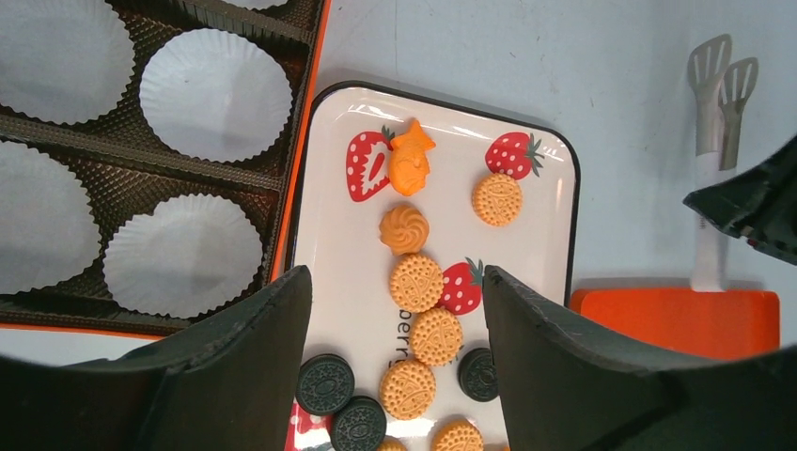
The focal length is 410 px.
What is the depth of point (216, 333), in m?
0.09
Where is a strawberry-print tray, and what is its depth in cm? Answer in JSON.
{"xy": [361, 326], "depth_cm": 32.8}
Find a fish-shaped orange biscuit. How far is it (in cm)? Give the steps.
Position in the image: (408, 168)
Endpoints: (403, 193), (417, 119)
Size in the image = √((417 - 403)² + (193 - 119)²) = 75 px
Physical size ≈ 6.4 cm
Distance = focal length × physical size / size in the image = 410 × 6.4 / 75 = 35.0 cm
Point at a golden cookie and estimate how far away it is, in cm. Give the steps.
Position in the image: (408, 387)
Endpoints: (407, 360), (407, 419)
Size in the image = 419 - 360 = 59 px
Physical size ≈ 4.8 cm
Distance = focal length × physical size / size in the image = 410 × 4.8 / 59 = 33.4 cm
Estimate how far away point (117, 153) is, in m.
0.24
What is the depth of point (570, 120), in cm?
41.1
